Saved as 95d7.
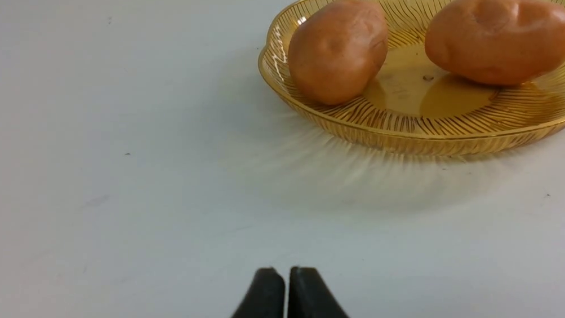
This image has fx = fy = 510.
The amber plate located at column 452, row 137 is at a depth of 11.7 inches.
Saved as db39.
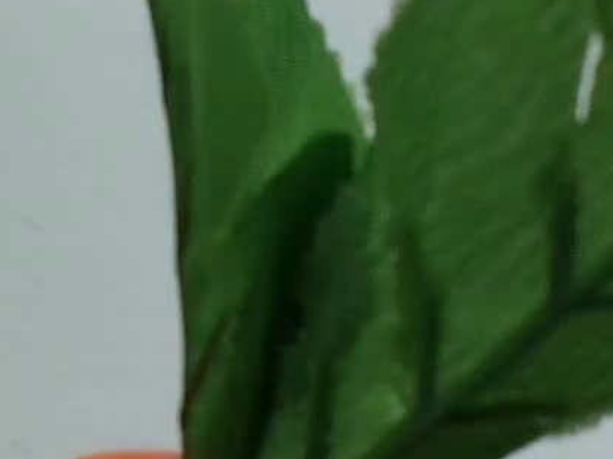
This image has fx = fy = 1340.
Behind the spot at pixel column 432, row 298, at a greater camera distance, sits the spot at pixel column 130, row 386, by 5.5 inches.
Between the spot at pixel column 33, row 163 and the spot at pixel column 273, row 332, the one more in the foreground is the spot at pixel column 273, row 332.
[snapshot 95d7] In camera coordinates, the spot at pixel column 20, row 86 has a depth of 17.8 inches.
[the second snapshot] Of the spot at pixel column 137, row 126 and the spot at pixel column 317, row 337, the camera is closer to the spot at pixel column 317, row 337.
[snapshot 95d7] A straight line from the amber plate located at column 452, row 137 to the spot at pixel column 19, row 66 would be 15.6 inches long.
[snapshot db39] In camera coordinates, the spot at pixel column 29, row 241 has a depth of 8.4 inches.
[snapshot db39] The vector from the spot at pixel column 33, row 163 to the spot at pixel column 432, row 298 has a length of 5.7 inches.
